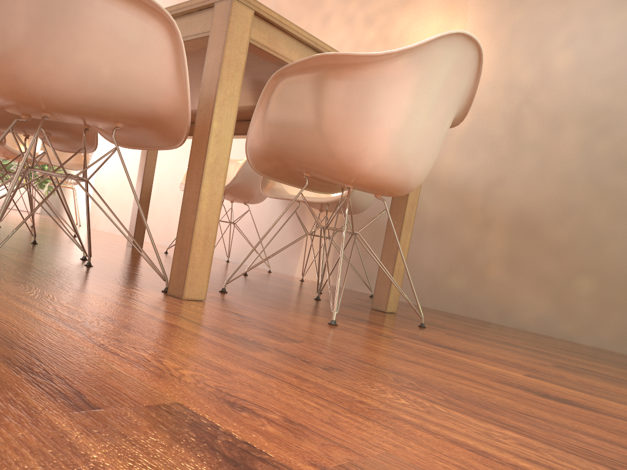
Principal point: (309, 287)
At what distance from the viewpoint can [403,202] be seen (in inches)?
83.0

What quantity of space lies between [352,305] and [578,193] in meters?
1.15

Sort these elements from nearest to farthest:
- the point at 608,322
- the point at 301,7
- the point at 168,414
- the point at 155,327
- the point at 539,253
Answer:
the point at 168,414
the point at 155,327
the point at 608,322
the point at 539,253
the point at 301,7

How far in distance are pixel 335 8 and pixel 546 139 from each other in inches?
68.3

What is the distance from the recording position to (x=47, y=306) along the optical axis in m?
1.00

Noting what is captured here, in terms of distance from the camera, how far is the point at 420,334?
1.62 metres

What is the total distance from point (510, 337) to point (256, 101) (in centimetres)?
144

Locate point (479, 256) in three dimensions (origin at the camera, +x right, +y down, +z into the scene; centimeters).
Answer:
(85, -15, 270)

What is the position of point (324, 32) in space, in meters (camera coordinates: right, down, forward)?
(0.10, -1.67, 3.52)

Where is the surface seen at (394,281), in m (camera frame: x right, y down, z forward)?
(0.28, -0.02, 1.79)

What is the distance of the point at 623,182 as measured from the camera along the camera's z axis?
2293 mm

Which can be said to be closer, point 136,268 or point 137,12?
point 137,12

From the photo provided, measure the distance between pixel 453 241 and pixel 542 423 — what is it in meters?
2.09

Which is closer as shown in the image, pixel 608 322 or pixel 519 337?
pixel 519 337

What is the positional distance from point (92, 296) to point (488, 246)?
2.02m

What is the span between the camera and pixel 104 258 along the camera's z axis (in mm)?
2252

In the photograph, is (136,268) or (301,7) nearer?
(136,268)

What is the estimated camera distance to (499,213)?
8.69 ft

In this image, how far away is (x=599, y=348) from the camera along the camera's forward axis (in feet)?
7.46

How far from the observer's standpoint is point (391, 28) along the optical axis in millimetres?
3163

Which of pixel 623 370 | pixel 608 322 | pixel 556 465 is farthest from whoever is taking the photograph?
pixel 608 322

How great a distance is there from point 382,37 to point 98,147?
507cm

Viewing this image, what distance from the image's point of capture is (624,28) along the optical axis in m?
2.33
